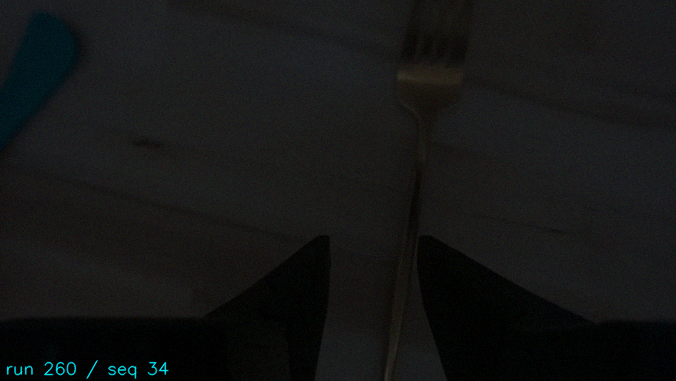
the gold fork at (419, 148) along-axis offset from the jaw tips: 4 centimeters
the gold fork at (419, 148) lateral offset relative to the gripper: 2 centimeters right
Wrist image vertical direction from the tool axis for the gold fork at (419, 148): Up
